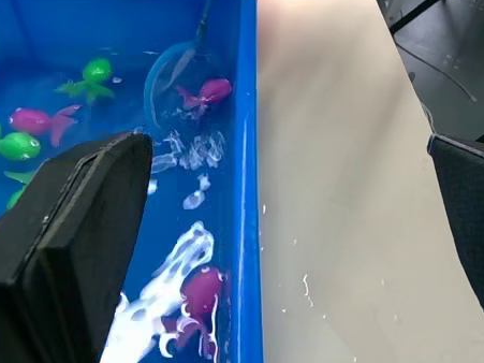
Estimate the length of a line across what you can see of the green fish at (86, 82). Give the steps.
Real size ≈ 3.4 cm
Opposite edges: (57, 91), (111, 76)
Size in pixels = √((111 − 57)² + (91 − 76)²) = 56 px
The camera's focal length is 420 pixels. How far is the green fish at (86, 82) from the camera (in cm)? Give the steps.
Depth = focal length × real size / size in pixels = 420 × 3.4 / 56 = 25.5 cm
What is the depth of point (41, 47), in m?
0.270
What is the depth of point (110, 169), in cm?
7.3
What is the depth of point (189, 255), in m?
0.202
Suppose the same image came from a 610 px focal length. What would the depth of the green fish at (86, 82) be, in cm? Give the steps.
Depth = focal length × real size / size in pixels = 610 × 3.4 / 56 = 37.0 cm
